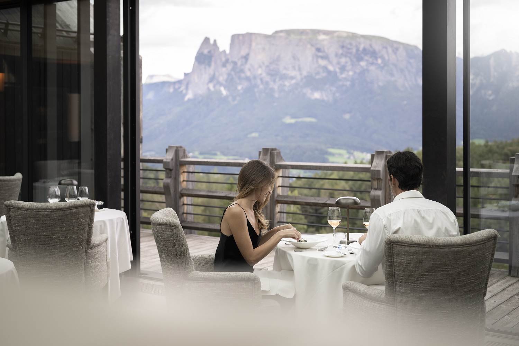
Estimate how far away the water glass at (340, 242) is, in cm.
419.9
